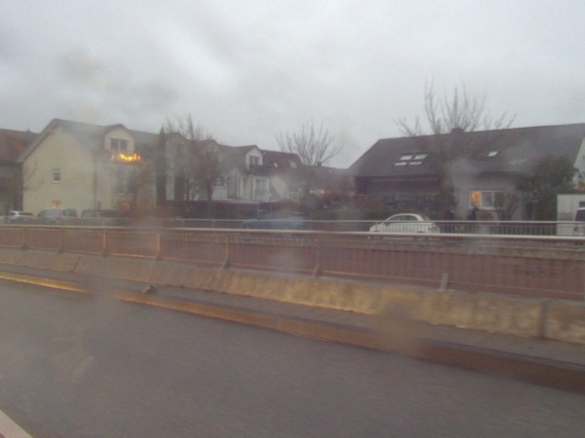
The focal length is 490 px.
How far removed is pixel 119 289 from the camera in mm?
9267

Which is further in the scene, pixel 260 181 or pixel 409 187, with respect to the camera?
pixel 260 181

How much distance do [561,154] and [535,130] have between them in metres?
9.18

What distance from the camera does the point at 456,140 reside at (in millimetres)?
15669

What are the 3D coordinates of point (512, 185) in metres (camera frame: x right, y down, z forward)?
(15.15, -2.22, 32.98)

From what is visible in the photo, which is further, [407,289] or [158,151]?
[158,151]

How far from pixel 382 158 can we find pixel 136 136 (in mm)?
25684

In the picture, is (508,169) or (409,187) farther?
(409,187)

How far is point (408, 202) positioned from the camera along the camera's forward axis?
36.7 meters

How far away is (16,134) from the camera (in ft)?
193

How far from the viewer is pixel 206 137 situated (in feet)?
144

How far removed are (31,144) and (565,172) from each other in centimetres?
5362

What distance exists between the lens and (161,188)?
41105 millimetres

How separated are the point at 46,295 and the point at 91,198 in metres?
35.6

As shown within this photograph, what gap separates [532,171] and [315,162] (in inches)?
594

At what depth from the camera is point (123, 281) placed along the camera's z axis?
32.6 feet

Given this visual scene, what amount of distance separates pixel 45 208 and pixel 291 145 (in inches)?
1327

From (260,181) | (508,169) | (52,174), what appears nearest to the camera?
(508,169)

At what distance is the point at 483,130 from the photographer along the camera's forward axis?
15859 millimetres

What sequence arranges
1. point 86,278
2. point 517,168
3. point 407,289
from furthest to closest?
point 517,168, point 407,289, point 86,278

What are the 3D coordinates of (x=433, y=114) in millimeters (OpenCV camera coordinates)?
(4593, -3277, 15628)

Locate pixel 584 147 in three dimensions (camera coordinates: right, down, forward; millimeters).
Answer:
(21834, -5164, 35567)

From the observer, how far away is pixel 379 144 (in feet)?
146
